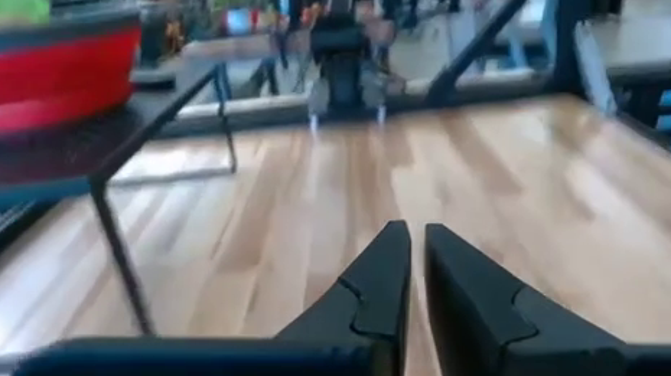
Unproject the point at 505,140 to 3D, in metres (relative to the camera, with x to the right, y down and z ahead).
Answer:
(0.199, -0.056, 0.528)

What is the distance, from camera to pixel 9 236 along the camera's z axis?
0.493 m

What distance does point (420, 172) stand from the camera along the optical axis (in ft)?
1.610

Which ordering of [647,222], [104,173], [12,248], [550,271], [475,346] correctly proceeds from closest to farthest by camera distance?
[475,346] → [104,173] → [550,271] → [647,222] → [12,248]

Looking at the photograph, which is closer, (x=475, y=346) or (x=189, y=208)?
(x=475, y=346)

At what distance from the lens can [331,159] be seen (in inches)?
21.68

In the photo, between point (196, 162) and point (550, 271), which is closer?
point (550, 271)

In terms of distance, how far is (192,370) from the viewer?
3.6 centimetres

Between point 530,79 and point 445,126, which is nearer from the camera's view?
point 445,126

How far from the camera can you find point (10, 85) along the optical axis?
1.140 feet

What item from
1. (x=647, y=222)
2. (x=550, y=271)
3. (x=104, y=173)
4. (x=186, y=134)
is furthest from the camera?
(x=186, y=134)

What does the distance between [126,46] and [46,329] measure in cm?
23.0

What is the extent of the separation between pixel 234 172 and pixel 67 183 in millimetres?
277

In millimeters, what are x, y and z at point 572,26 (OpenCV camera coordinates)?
(367, -251, 684)

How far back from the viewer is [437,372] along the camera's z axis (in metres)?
0.274

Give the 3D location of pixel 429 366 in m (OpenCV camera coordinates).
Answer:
(0.056, 0.107, 0.278)

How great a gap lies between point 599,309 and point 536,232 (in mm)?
90

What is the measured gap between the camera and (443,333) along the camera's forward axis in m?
0.086

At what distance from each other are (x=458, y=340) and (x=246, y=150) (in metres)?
0.552

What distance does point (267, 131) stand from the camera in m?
0.655

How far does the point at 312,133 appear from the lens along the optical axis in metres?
0.628

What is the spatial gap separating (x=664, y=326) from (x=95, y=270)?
43.4 cm

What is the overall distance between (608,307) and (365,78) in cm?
51.0
